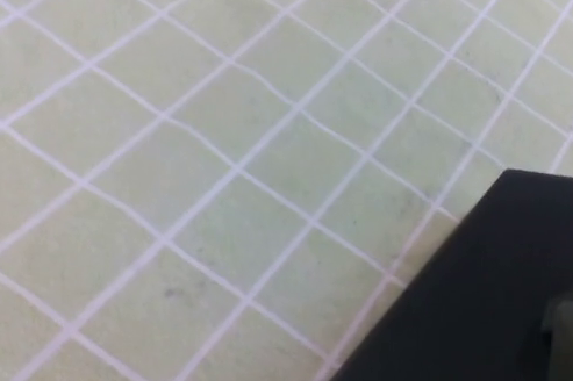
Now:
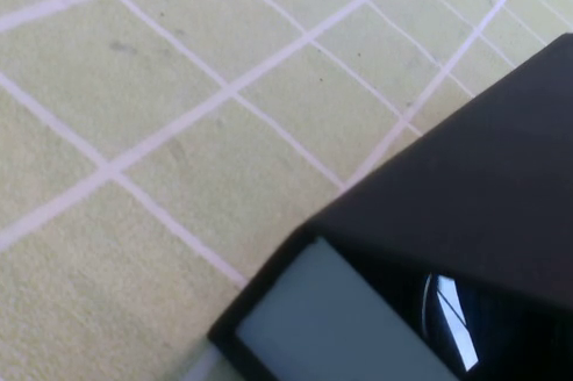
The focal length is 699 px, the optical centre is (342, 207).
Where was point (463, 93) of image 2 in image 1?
[449, 221]
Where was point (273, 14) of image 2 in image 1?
[284, 211]
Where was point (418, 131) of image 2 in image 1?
[400, 282]
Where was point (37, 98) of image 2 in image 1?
[121, 356]
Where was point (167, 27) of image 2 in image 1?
[203, 260]
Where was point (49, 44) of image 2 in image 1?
[126, 310]
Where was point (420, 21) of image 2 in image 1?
[417, 158]
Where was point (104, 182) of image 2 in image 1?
out of view
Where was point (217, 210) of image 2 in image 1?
out of view
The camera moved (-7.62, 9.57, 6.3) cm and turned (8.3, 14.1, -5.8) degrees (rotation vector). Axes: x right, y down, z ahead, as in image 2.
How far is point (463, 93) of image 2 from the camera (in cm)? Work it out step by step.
Match in image 1: (449, 221)
Lens distortion: small
Corrected for the turn = (449, 221) rotated by (-8.3, -14.1, 5.8) degrees = (269, 325)
Parallax in y = 325 − 93 = 232 px
Pixels from centre = 325 − 207 = 118 px
Depth = (focal length × move down − pixels from centre × move ahead) ÷ parallax = (699 × 9.57 − 118 × 6.3) ÷ 232 = (6689.43 − 743.4) ÷ 232 = 5946.03 ÷ 232 = 25.6 cm
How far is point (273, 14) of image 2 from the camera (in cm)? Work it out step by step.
Match in image 1: (284, 211)
Lens distortion: small
Corrected for the turn = (284, 211) rotated by (-8.3, -14.1, 5.8) degrees = (96, 301)
Parallax in y = 301 − 14 = 287 px
Pixels from centre = 301 − 207 = 94 px
Depth = (focal length × move down − pixels from centre × move ahead) ÷ parallax = (699 × 9.57 − 94 × 6.3) ÷ 287 = (6689.43 − 592.2) ÷ 287 = 6097.23 ÷ 287 = 21.2 cm
